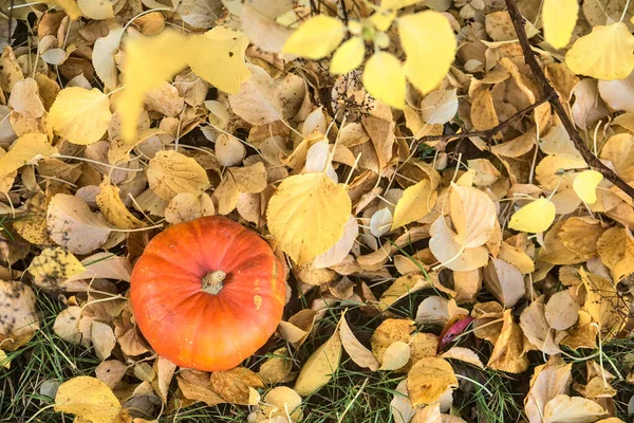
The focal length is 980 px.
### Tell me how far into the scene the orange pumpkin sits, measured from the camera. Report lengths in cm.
90.0 centimetres

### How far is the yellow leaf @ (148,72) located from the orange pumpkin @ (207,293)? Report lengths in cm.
34.9 centimetres

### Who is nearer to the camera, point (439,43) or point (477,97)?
Point (439,43)

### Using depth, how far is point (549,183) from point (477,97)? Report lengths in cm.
11.0 centimetres

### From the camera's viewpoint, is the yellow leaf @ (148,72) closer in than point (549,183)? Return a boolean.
True

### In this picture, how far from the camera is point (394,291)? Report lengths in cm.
96.7 centimetres

